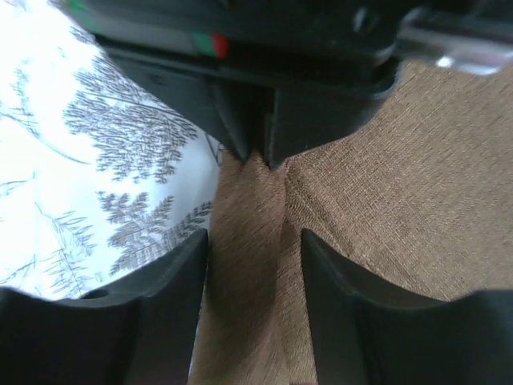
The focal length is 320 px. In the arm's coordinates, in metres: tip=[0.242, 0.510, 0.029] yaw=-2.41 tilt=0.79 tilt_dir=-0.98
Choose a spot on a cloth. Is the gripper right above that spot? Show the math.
Cloth: at (409, 196)
Where the gripper would land: (253, 236)
Error right in the picture: about 0.083 m
Error up in the picture: about 0.017 m
Picture right, in the arm's axes = (cos(yaw), sin(yaw)) = (cos(-2.41), sin(-2.41)) = (-0.744, -0.668)
Picture up, in the arm's axes = (-sin(yaw), cos(yaw)) = (0.668, -0.744)
Move = error right * picture right + error up * picture up = 0.083 * (-0.744, -0.668) + 0.017 * (0.668, -0.744) = (-0.050, -0.068) m
Target = tip + move = (0.242, 0.510) + (-0.050, -0.068) = (0.192, 0.442) m
Distance to move = sqrt((-0.050)^2 + (-0.068)^2) = 0.084 m
Lined up (within 0.02 m)? 0.084 >= 0.02, so no
